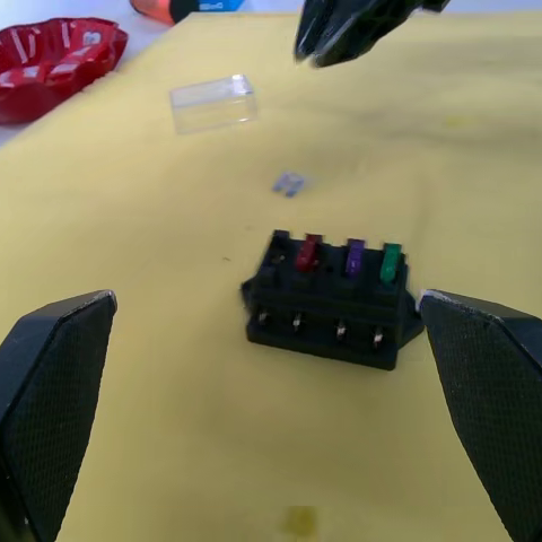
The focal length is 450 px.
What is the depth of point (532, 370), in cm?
6.6
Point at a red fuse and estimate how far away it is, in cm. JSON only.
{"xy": [306, 262], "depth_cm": 18.3}
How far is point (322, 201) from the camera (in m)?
0.264
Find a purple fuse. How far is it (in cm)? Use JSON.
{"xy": [356, 245], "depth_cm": 18.3}
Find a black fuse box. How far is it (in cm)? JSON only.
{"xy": [323, 299], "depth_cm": 17.7}
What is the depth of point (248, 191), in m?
0.285
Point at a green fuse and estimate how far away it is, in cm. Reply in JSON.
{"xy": [391, 248], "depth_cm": 17.9}
